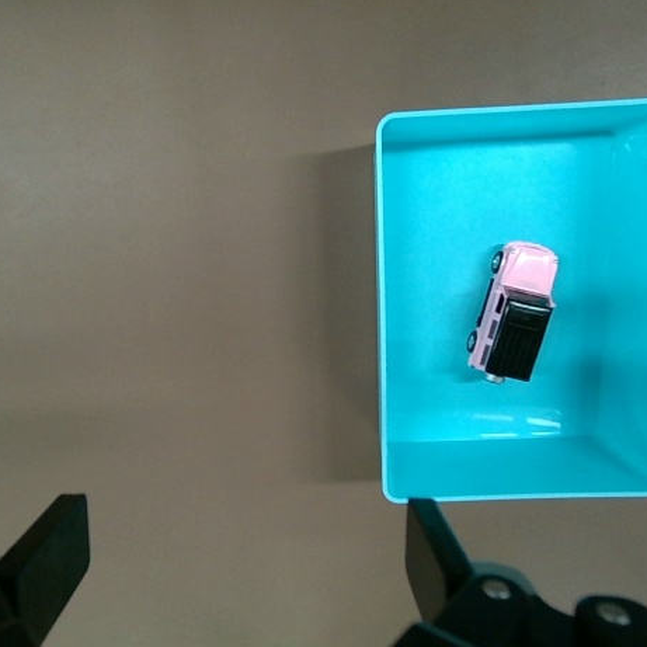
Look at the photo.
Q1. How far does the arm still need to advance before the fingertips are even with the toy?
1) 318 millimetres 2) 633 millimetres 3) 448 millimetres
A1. 1) 318 millimetres

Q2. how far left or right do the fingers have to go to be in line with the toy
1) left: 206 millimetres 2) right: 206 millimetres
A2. 2) right: 206 millimetres

